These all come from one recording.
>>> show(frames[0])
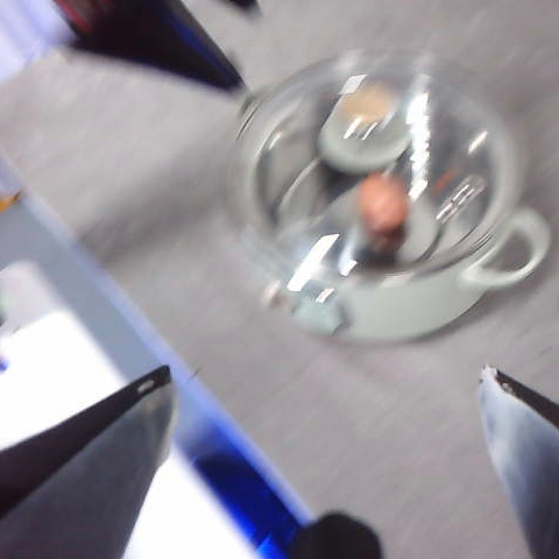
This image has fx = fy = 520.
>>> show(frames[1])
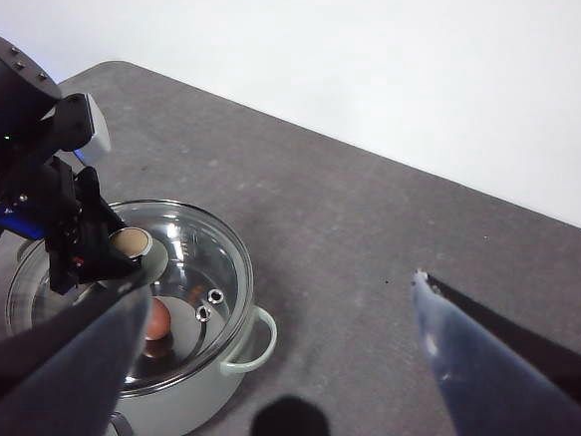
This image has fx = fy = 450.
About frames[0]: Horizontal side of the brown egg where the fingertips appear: left
